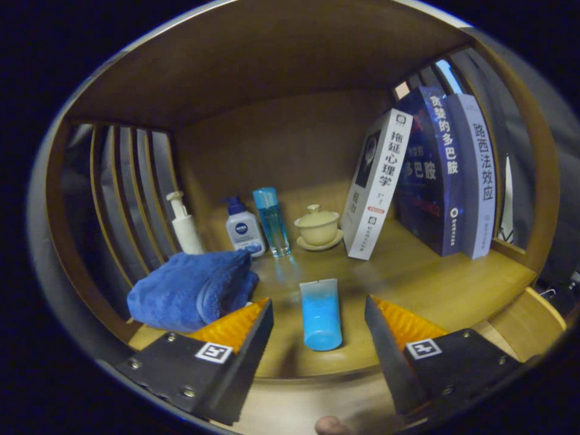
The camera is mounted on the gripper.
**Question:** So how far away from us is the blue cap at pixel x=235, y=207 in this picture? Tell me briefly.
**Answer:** 35.1 cm from the camera.

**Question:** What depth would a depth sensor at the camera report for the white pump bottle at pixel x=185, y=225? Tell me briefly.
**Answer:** Looks like 32.7 cm.

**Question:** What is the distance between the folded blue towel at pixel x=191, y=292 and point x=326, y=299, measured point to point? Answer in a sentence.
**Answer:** I get 13.6 cm.

